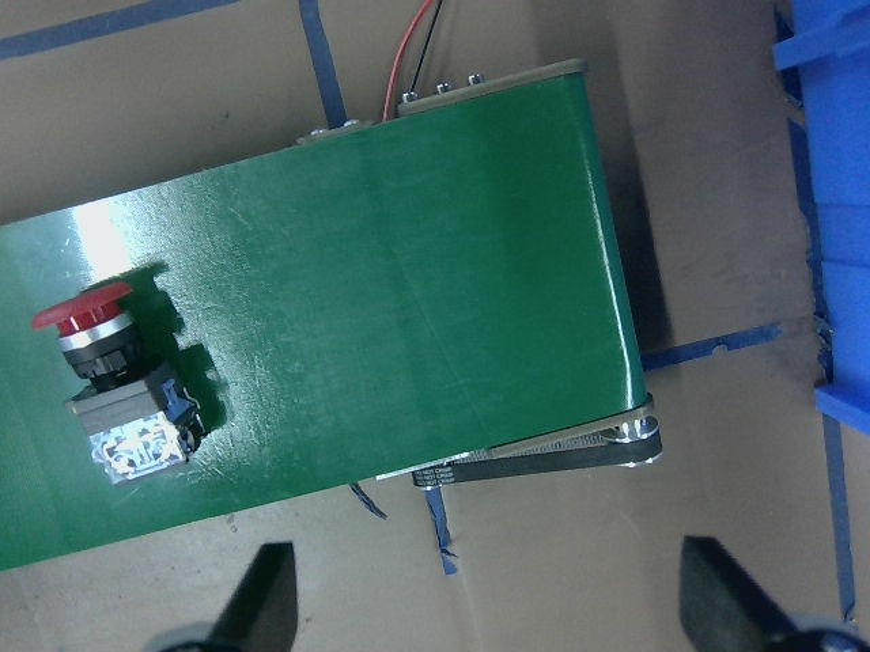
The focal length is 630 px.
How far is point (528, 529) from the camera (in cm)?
38.0
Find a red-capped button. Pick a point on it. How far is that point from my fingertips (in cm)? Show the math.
Where the fingertips would meet: pixel (484, 553), depth: about 16.0 cm
Red-capped button: pixel (91, 309), depth: about 25.2 cm
Forward = object depth - fingertip depth = 25.2 - 16.0 = 9.2 cm
Right of the fingertips: about -15.0 cm
Down from the fingertips: about -6.4 cm
Total distance = sqrt(forward^2 + right^2 + down^2) = sqrt(9.2^2 + (-15.0)^2 + (-6.4)^2) = 18.7 cm
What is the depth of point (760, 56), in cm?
33.0
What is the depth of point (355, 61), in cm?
32.1
